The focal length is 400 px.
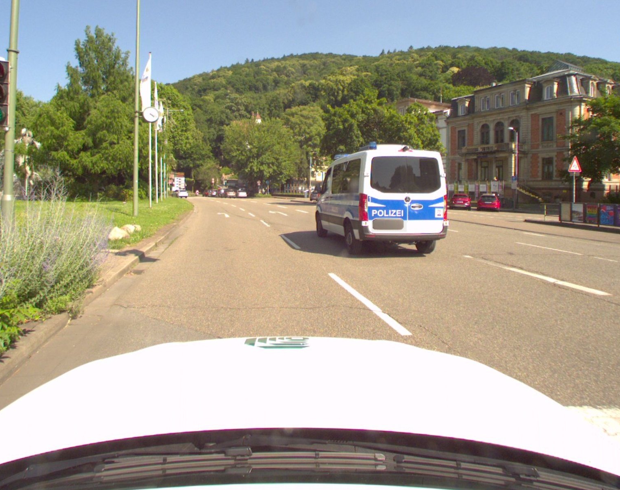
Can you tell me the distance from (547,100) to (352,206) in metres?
42.7

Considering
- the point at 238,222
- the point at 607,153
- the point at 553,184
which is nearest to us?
the point at 238,222

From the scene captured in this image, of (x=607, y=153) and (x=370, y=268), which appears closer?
(x=370, y=268)

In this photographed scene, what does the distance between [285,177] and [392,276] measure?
69308mm

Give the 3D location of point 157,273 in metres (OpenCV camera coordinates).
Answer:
(-2.73, 0.50, 6.96)

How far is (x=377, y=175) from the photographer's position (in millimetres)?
8737

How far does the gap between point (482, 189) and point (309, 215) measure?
95.1 feet

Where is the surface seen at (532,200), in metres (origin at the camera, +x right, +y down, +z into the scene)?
(22.11, -4.64, 42.10)

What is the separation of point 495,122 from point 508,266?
1770 inches

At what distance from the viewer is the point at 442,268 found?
7.69 m

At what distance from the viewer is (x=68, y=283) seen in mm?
4853

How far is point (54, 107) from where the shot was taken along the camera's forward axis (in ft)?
115

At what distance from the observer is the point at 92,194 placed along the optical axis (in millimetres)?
35025

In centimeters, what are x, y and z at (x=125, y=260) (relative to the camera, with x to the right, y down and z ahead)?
(-372, 31, 776)

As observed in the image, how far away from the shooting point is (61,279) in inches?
181

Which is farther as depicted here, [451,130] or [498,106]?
[451,130]

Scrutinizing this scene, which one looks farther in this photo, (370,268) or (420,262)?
(420,262)

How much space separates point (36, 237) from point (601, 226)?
21024mm

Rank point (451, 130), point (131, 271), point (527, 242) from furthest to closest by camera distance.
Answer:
point (451, 130), point (527, 242), point (131, 271)

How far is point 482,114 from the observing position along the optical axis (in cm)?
4769

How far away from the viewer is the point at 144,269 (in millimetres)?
7473

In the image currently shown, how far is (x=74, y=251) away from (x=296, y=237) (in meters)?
7.84

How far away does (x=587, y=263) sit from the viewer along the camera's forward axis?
9.00 m
